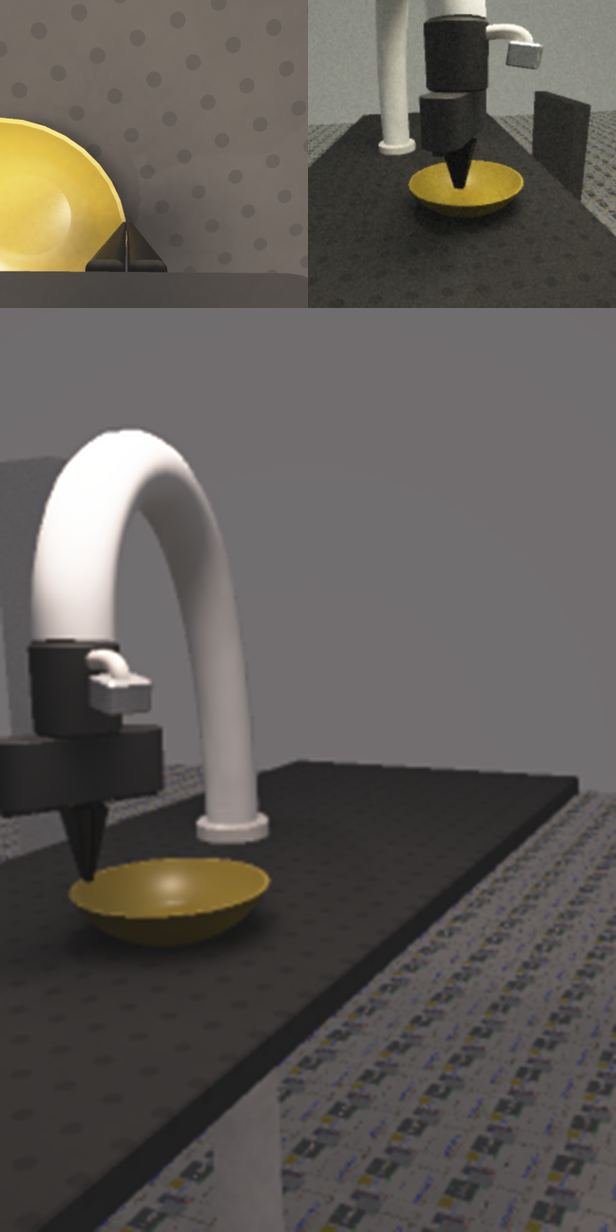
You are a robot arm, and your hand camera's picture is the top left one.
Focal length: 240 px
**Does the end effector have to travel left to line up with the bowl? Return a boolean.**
True

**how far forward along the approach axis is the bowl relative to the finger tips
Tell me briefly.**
Around 6.3 centimeters to go.

